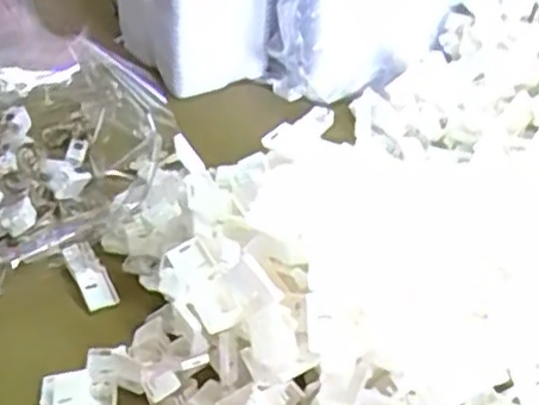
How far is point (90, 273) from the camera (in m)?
0.49
